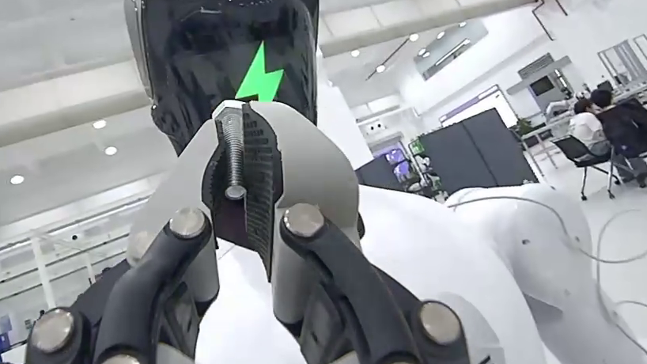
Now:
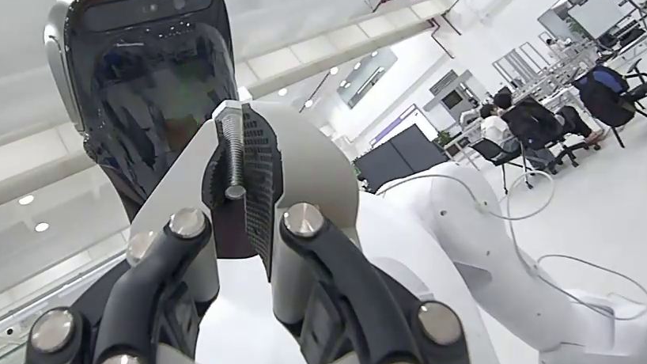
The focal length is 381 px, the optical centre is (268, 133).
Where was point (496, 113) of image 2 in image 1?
[591, 110]
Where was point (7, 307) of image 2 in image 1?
[74, 216]
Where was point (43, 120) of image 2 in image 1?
[121, 53]
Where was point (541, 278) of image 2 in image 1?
[618, 326]
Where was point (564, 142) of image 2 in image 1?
out of view
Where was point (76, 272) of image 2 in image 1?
[135, 197]
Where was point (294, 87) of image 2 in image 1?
[368, 50]
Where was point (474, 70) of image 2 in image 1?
[575, 57]
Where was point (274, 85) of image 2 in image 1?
[347, 45]
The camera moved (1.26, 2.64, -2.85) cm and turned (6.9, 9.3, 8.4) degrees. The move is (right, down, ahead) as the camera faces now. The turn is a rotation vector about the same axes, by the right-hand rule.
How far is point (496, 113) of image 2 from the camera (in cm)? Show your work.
In image 1: (591, 110)
Lens distortion: too large to triangulate
Depth by eye ≈ 389.2 cm
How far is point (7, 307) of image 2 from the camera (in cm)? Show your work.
In image 1: (74, 216)
Lens distortion: small
With the camera's turn undone = (74, 216) rotated by (-6.9, -9.3, -8.4) degrees = (-1, 314)
Disparity in x = -1 − 7 = -8 px, too small to triangulate
Depth by eye ≈ 503.8 cm
